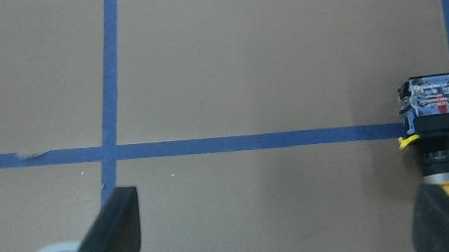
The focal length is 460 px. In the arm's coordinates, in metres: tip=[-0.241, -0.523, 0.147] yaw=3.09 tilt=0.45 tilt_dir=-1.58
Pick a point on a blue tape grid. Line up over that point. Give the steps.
Blue tape grid: at (111, 152)
Where the gripper would land: (270, 201)
Gap right in the picture ≈ -0.106 m
Gap up in the picture ≈ 0.033 m
Picture right, in the arm's axes = (cos(yaw), sin(yaw)) = (cos(3.09), sin(3.09)) = (-0.999, 0.052)
Picture up, in the arm's axes = (-sin(yaw), cos(yaw)) = (-0.052, -0.999)
Move = gap right × picture right + gap up × picture up = -0.106 × (-0.999, 0.052) + 0.033 × (-0.052, -0.999) = (0.104, -0.038) m
Goal = tip + move = (-0.241, -0.523) + (0.104, -0.038) = (-0.137, -0.561) m
Distance to move = √(0.104² + (-0.038)²) = 0.111 m
Lined up before moving (within 0.02 m)? 0.111 ≥ 0.02, so no
